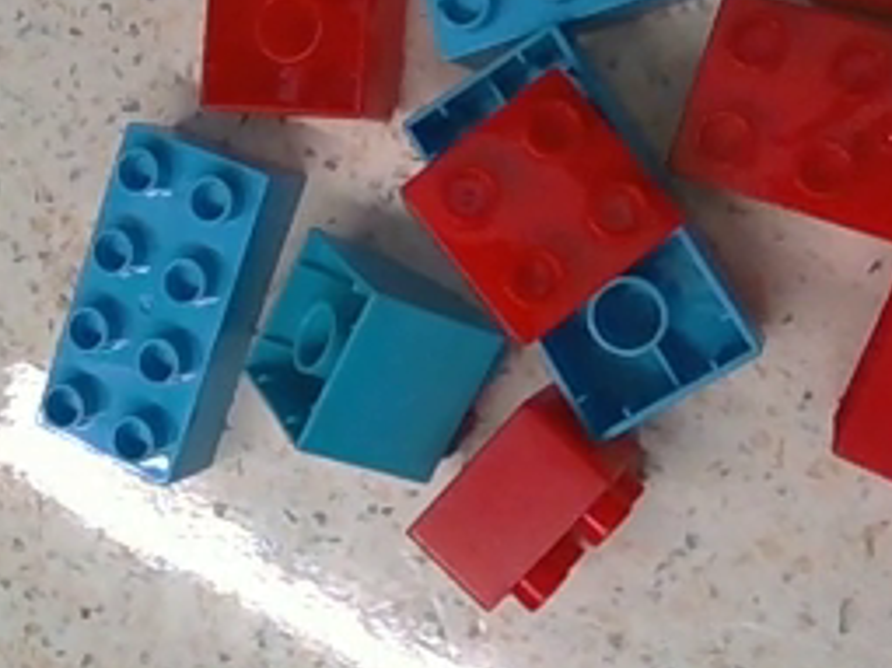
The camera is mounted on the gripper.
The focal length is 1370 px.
Input: distance from camera to the blue two-by-four brick at column 169, row 299 in centimeters? Roughly is fine. Answer in a sentence.
Output: It's 25 cm away.
Input: How wide do my fingers need to spread to hold the small red brick at column 568, row 498 in centimeters? Roughly is fine. Answer in a sentence.
Output: I'd say 3 cm.
Input: how wide would u say the blue two-by-four brick at column 169, row 299 is
(in centimeters) Roughly is fine. Tell me briefly.
Output: About 3 cm.
Input: What distance separates the small red brick at column 568, row 498 from the blue two-by-four brick at column 169, row 299 in centimeters? Roughly is fine. Tell me briefly.
Output: 8 cm or so.
Input: What's the distance to the small red brick at column 568, row 498 from the camera position in centimeters? Roughly is fine. Tell me briefly.
Output: Around 22 cm.
Input: What is the real-world size of the blue two-by-four brick at column 169, row 299 at its longest in centimeters? Roughly is fine. Tell me briefly.
Output: About 6 cm.
